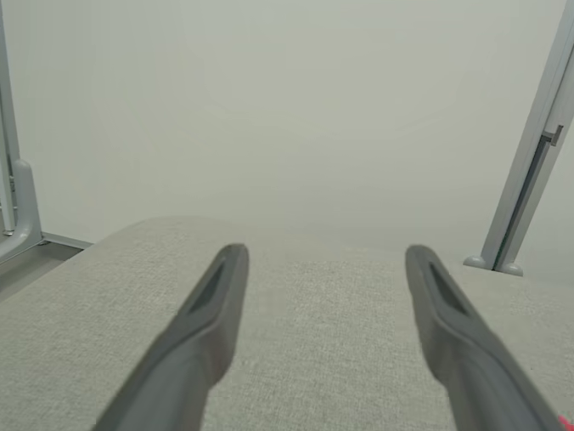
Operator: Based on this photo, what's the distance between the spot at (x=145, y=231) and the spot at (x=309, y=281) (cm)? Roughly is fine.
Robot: 22 centimetres
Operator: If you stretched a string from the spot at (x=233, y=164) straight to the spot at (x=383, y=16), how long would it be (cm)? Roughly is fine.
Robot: 39 centimetres
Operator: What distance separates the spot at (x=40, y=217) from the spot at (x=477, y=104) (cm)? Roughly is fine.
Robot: 104 centimetres
